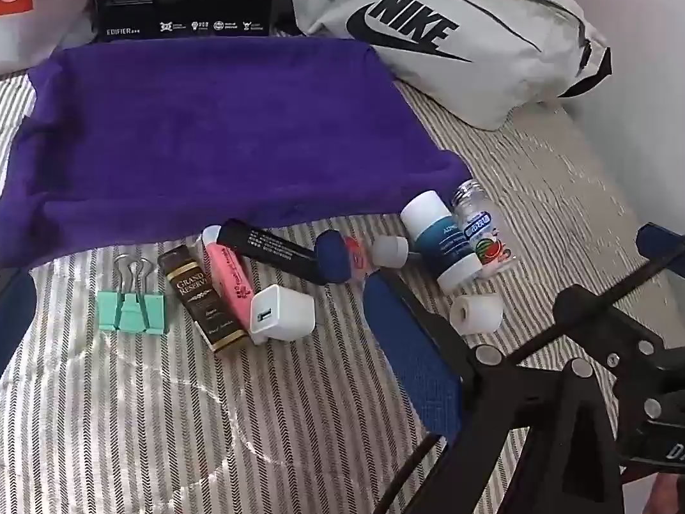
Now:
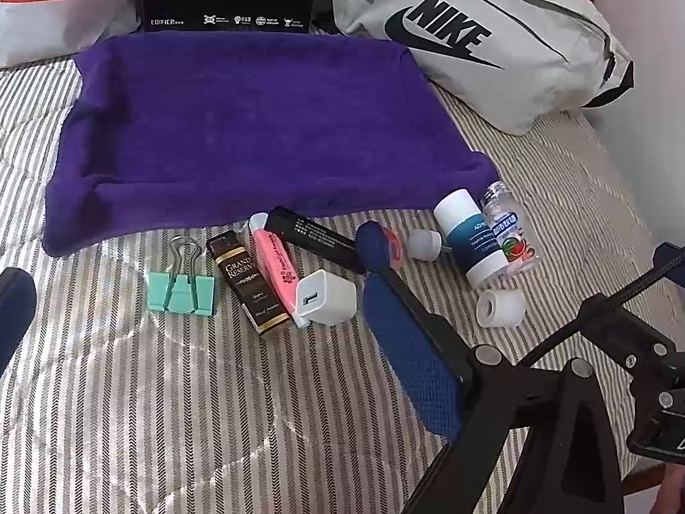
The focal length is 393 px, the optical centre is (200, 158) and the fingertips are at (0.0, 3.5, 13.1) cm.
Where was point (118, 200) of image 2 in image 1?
[66, 218]
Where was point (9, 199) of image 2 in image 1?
out of view
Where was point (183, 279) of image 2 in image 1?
[132, 298]
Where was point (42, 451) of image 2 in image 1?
[1, 473]
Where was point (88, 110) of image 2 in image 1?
[37, 126]
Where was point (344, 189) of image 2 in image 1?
[305, 196]
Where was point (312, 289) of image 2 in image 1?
[266, 305]
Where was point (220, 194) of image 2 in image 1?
[174, 207]
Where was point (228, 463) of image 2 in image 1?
[186, 485]
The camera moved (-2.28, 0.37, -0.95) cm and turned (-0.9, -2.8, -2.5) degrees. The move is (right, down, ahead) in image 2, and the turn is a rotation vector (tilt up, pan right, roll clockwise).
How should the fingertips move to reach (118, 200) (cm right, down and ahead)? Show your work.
Match in image 1: (66, 218)
Lens distortion: too large to triangulate
Estimated depth ≈ 26.2 cm
Right of the camera = (x - centre x) * depth / focal length = (118 - 200) * 26.2 / 393 = -5.5 cm
Down from the camera = (y - centre y) * depth / focal length = (200 - 158) * 26.2 / 393 = 2.8 cm
Offset = (right, down, depth) - fingertips = (-5.5, 2.8, 26.2) - (0.0, 3.5, 13.1) = (-5.5, -0.7, 13.1) cm
If I closed now, would that point be between the fingertips? no
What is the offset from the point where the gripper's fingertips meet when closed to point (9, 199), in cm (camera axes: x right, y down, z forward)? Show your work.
Match in image 1: out of view, so can't triangulate
Estimated depth ≈ 30.0 cm
Right of the camera ≈ -15.9 cm
Down from the camera ≈ 3.4 cm
Offset = (right, down, depth) - fingertips = (-15.9, 3.4, 30.0) - (0.0, 3.5, 13.1) = (-15.9, -0.1, 16.9) cm
If I closed now, would that point be between the fingertips? no
